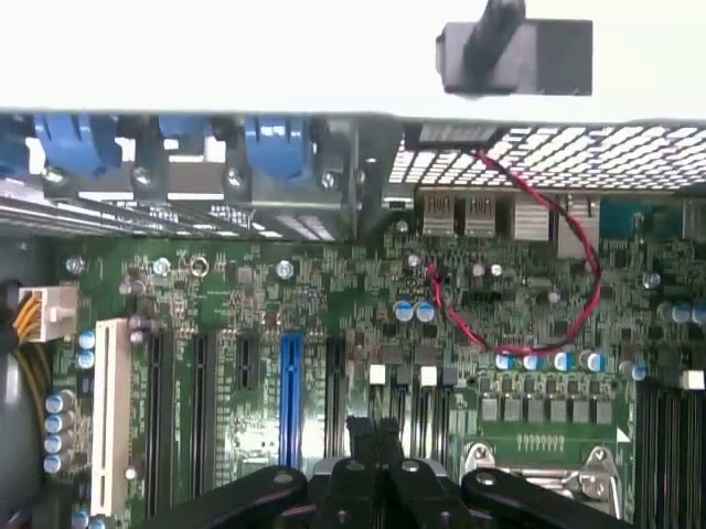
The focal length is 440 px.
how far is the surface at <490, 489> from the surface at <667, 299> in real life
16.7 cm.

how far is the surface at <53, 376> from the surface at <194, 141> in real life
17.4 cm.

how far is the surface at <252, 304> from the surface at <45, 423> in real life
10.8 cm.

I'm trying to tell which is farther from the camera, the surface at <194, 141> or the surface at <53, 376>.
The surface at <53, 376>.

